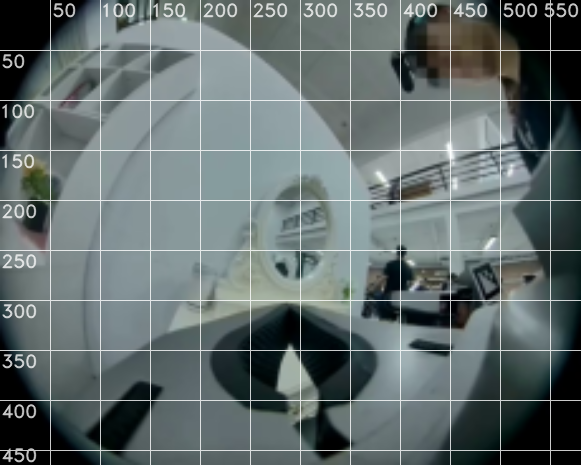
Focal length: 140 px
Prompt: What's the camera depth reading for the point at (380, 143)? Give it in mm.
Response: 3658mm.

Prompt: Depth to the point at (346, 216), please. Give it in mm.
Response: 1132mm.

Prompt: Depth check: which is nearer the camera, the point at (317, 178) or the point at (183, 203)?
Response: The point at (183, 203).

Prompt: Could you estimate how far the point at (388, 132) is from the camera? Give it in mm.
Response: 3219mm.

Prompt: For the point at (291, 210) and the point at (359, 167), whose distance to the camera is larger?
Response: The point at (359, 167).

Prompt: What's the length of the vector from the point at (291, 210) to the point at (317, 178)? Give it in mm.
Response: 275mm.

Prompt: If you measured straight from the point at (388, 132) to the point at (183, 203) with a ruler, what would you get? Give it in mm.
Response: 5464mm.

